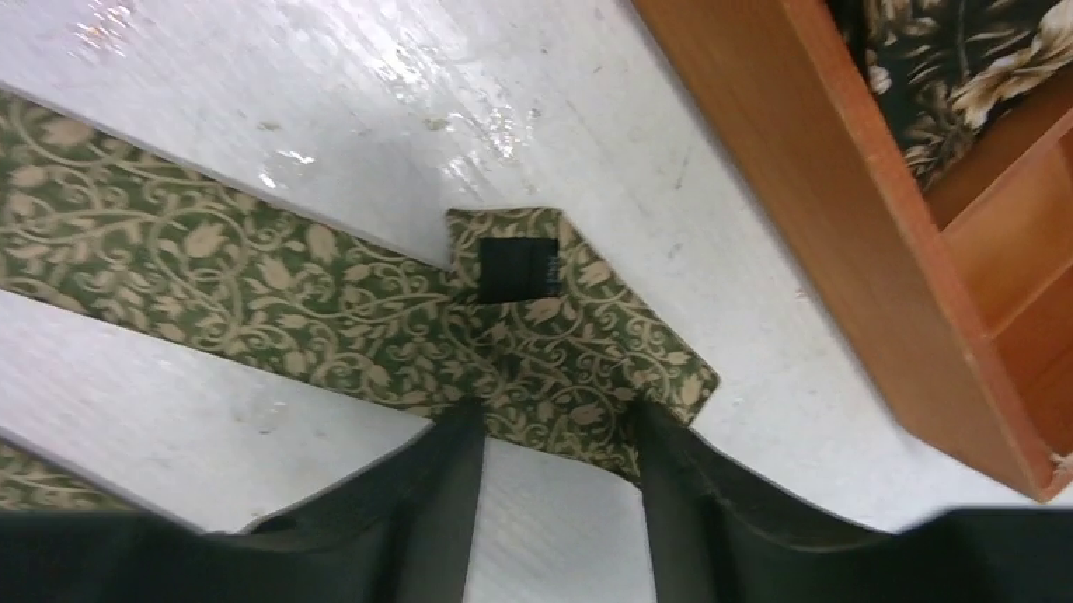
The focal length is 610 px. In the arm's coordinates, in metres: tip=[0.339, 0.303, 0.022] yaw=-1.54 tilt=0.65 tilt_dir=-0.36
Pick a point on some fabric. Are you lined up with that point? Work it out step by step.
Fabric: at (124, 239)
Where the gripper would land, going straight down: (556, 406)
Error right in the picture ≈ -0.088 m
Error up in the picture ≈ 0.044 m
Picture right, in the arm's axes = (cos(yaw), sin(yaw)) = (cos(-1.54), sin(-1.54)) = (0.031, -1.000)
Picture up, in the arm's axes = (-sin(yaw), cos(yaw)) = (1.000, 0.031)
Move = error right × picture right + error up × picture up = -0.088 × (0.031, -1.000) + 0.044 × (1.000, 0.031) = (0.041, 0.089) m
Goal = tip + move = (0.339, 0.303) + (0.041, 0.089) = (0.380, 0.392) m
Distance to move = √(0.041² + 0.089²) = 0.098 m
Lined up (within 0.02 m)? 0.098 ≥ 0.02, so no
